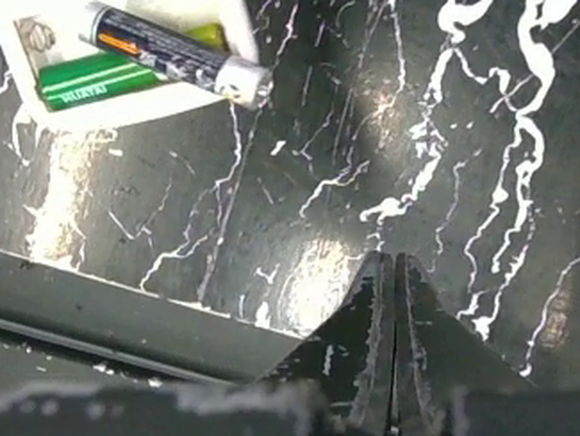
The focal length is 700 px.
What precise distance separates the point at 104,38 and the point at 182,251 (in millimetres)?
211

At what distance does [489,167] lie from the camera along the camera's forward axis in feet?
1.129

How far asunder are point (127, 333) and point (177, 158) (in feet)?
0.310

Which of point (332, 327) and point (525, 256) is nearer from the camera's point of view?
point (332, 327)

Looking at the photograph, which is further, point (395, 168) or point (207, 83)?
point (395, 168)

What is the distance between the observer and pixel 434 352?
0.299 feet

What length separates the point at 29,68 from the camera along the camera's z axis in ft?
0.549

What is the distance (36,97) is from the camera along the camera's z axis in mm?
170

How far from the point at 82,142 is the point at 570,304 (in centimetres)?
26.0

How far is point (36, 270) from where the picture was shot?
37.2 centimetres

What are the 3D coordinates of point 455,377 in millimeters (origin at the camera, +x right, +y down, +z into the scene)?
(20, 19, 83)

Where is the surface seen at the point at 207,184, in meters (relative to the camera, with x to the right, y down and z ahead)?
(-0.039, -0.017, 0.355)

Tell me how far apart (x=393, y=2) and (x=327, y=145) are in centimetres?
7.7

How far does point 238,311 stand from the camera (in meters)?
0.367

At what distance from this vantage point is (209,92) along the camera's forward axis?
160 millimetres

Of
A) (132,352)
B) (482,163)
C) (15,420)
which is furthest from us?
(132,352)

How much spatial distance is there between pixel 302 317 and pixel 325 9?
15.4cm

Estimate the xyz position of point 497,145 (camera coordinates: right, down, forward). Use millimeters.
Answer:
(105, -37, 342)

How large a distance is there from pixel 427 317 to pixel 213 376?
0.286 metres

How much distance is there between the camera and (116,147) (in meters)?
0.354

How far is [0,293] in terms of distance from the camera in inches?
14.83

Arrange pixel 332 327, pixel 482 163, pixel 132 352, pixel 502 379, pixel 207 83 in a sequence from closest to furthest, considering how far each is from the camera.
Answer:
pixel 502 379, pixel 332 327, pixel 207 83, pixel 482 163, pixel 132 352

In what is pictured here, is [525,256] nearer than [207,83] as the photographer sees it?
No
